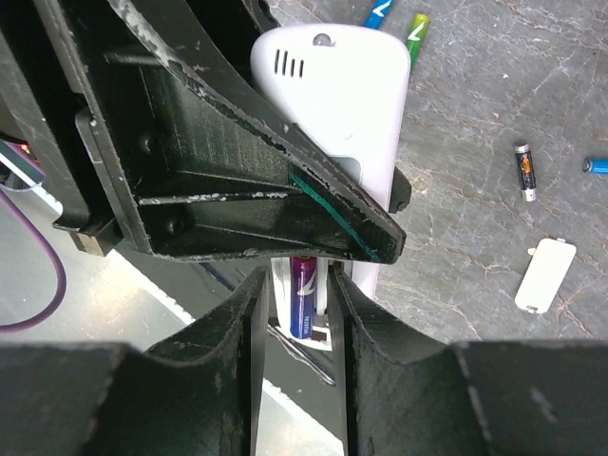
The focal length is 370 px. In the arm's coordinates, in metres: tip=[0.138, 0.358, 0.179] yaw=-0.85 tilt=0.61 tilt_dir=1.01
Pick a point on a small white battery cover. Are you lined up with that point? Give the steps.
Small white battery cover: at (554, 256)
Going straight down, the gripper lands at: (296, 274)
Offset right in the picture ≈ 0.171 m
Offset up in the picture ≈ -0.046 m (as if seen from straight overhead; perspective puts the point's pixel above the landing spot)
Picture right, in the arm's axes = (cos(yaw), sin(yaw)) = (cos(-0.85), sin(-0.85)) = (0.660, -0.751)
Picture up, in the arm's axes = (-sin(yaw), cos(yaw)) = (0.751, 0.660)
Move = offset right × picture right + offset up × picture up = 0.171 × (0.660, -0.751) + (-0.046) × (0.751, 0.660) = (0.078, -0.159) m
Goal = tip + move = (0.138, 0.358) + (0.078, -0.159) = (0.216, 0.199) m
Length of the move = √(0.078² + (-0.159)²) = 0.177 m
Lined up (within 0.02 m)? 0.177 ≥ 0.02, so no
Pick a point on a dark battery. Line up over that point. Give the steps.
Dark battery: at (522, 149)
Going straight down, the gripper lands at: (296, 274)
Offset right in the picture ≈ 0.132 m
Offset up in the picture ≈ 0.035 m
Picture right, in the arm's axes = (cos(yaw), sin(yaw)) = (cos(-0.85), sin(-0.85)) = (0.660, -0.751)
Picture up, in the arm's axes = (-sin(yaw), cos(yaw)) = (0.751, 0.660)
Move = offset right × picture right + offset up × picture up = 0.132 × (0.660, -0.751) + 0.035 × (0.751, 0.660) = (0.113, -0.076) m
Goal = tip + move = (0.138, 0.358) + (0.113, -0.076) = (0.251, 0.282) m
Length of the move = √(0.113² + (-0.076)²) = 0.136 m
Lined up before moving (within 0.02 m)? 0.136 ≥ 0.02, so no
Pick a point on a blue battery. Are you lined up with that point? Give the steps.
Blue battery: at (594, 165)
Going straight down, the gripper lands at: (296, 274)
Offset right in the picture ≈ 0.180 m
Offset up in the picture ≈ 0.025 m
Picture right, in the arm's axes = (cos(yaw), sin(yaw)) = (cos(-0.85), sin(-0.85)) = (0.660, -0.751)
Picture up, in the arm's axes = (-sin(yaw), cos(yaw)) = (0.751, 0.660)
Move = offset right × picture right + offset up × picture up = 0.180 × (0.660, -0.751) + 0.025 × (0.751, 0.660) = (0.138, -0.119) m
Goal = tip + move = (0.138, 0.358) + (0.138, -0.119) = (0.276, 0.239) m
Length of the move = √(0.138² + (-0.119)²) = 0.182 m
Lined up (within 0.02 m)? 0.182 ≥ 0.02, so no
